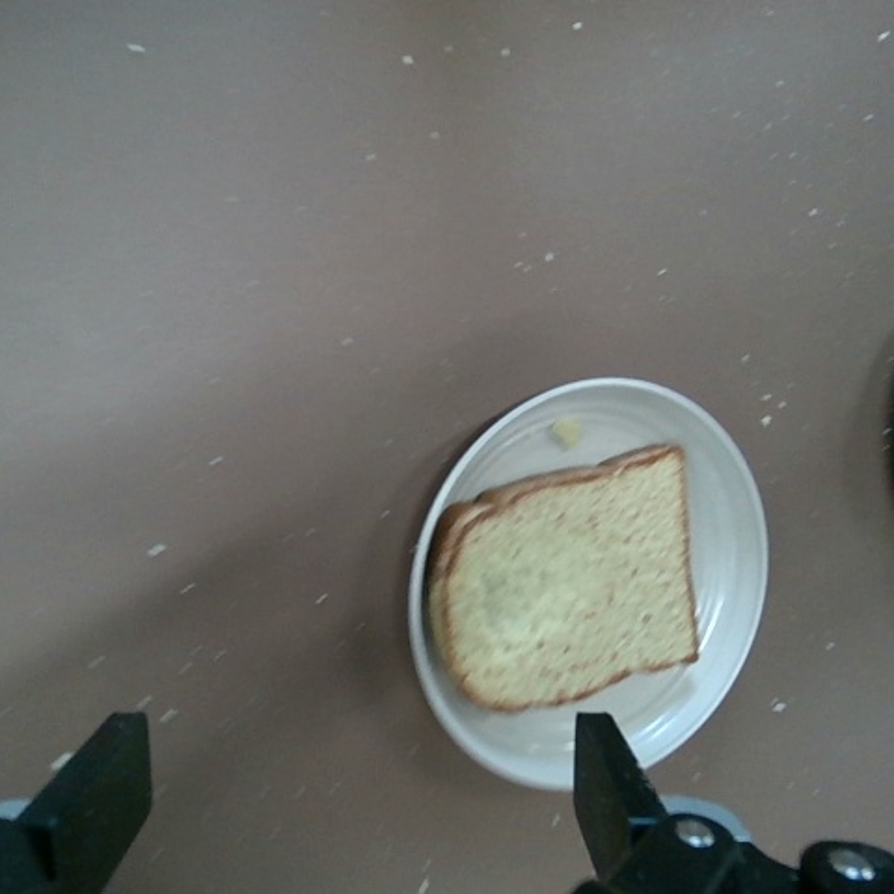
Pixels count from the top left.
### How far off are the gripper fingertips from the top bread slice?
Roughly 19.5 centimetres.

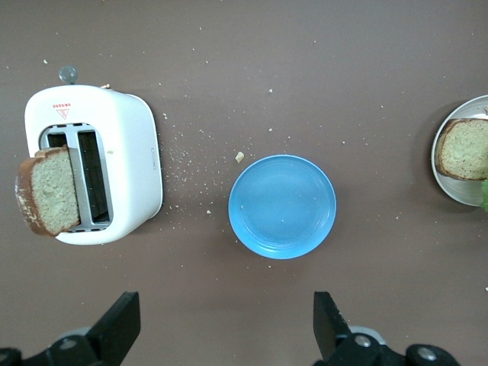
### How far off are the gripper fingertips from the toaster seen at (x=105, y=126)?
Roughly 31.6 centimetres.

